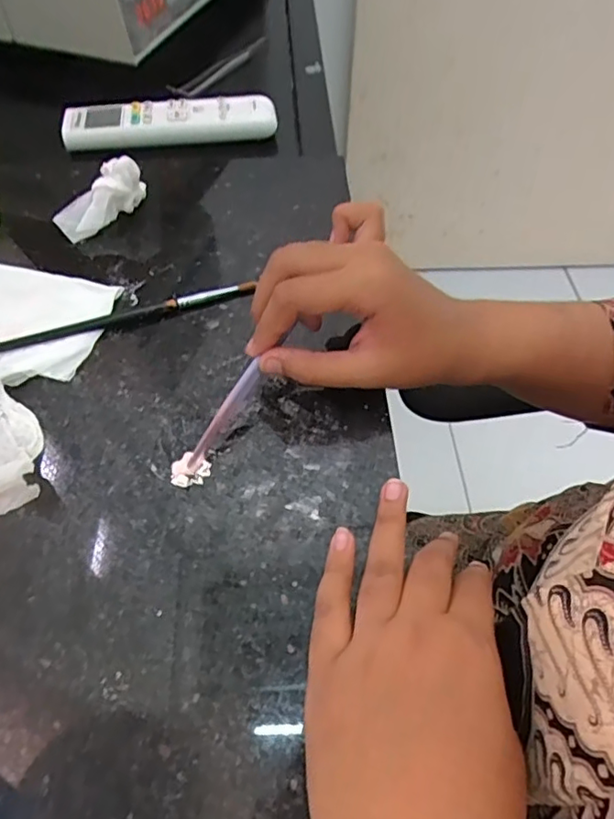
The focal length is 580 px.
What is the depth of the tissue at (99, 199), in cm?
39.6
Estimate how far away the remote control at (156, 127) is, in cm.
50.0
